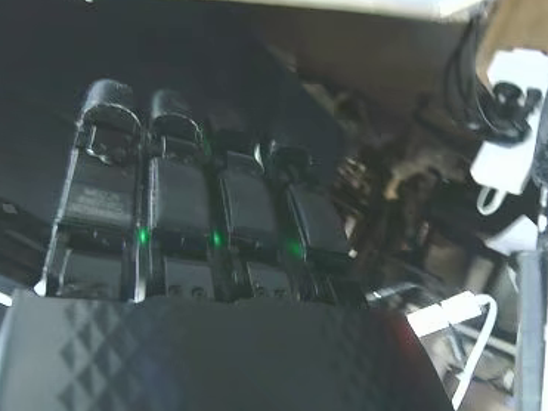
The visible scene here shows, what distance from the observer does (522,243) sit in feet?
2.506

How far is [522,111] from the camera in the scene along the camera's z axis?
0.564m

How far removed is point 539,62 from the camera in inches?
20.35

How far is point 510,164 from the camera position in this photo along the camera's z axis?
61.7cm
